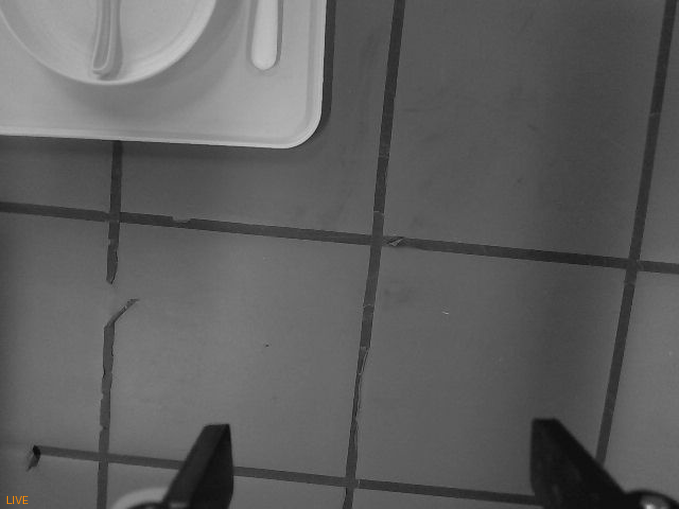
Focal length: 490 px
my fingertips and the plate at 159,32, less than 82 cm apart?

yes

